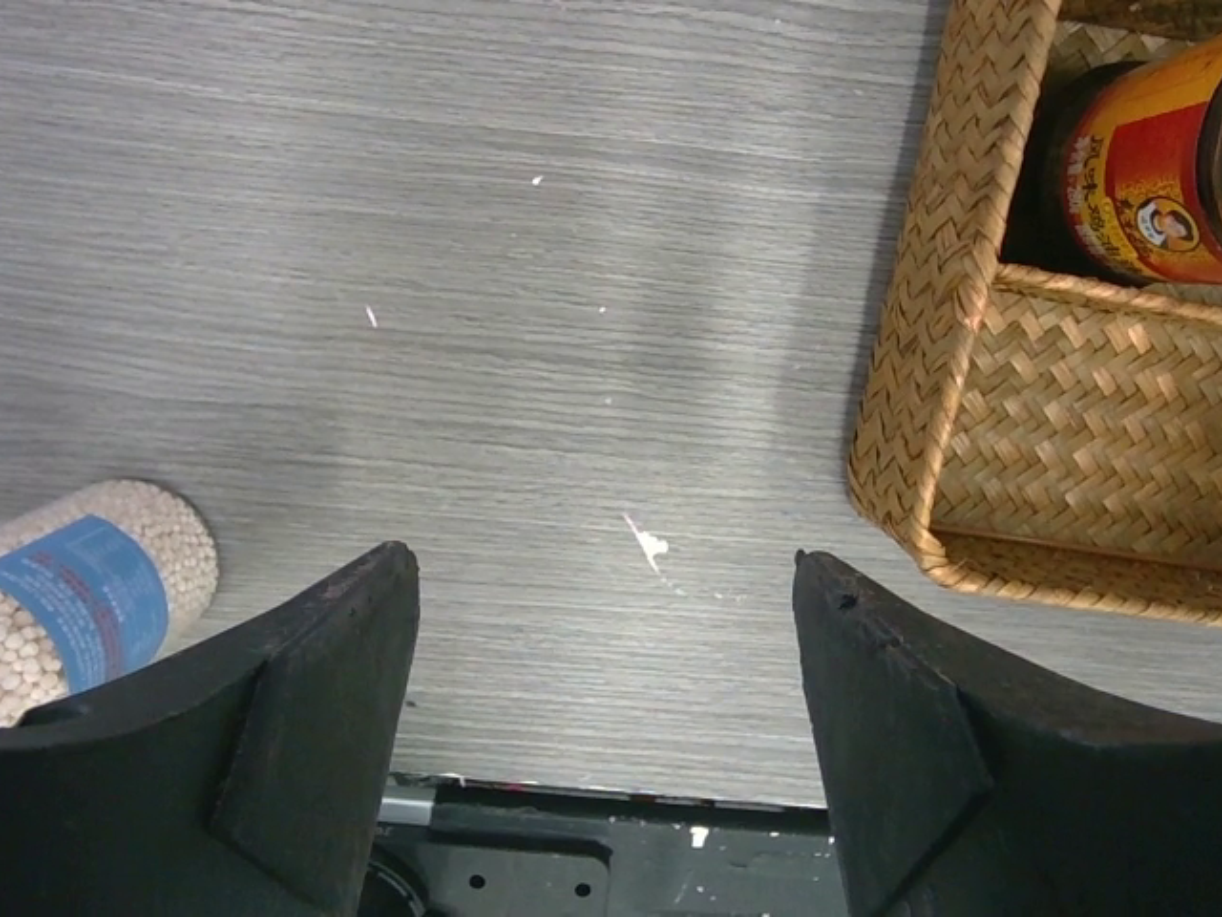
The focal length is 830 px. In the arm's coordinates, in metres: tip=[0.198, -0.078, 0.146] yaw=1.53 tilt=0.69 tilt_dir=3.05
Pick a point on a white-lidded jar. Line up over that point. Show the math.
White-lidded jar: at (41, 610)
Where the gripper would land: (590, 442)
Offset right in the image ≈ -0.135 m
Offset up in the image ≈ -0.028 m
Image right, in the arm's axes = (cos(yaw), sin(yaw)) = (cos(1.53), sin(1.53)) = (0.041, 0.999)
Image up, in the arm's axes = (-sin(yaw), cos(yaw)) = (-0.999, 0.041)
Move = offset right × image right + offset up × image up = -0.135 × (0.041, 0.999) + (-0.028) × (-0.999, 0.041) = (0.022, -0.136) m
Goal = tip + move = (0.198, -0.078) + (0.022, -0.136) = (0.220, -0.214) m
Distance to move = √(0.022² + (-0.136)²) = 0.138 m
Already lined up (within 0.02 m)? 0.138 ≥ 0.02, so no
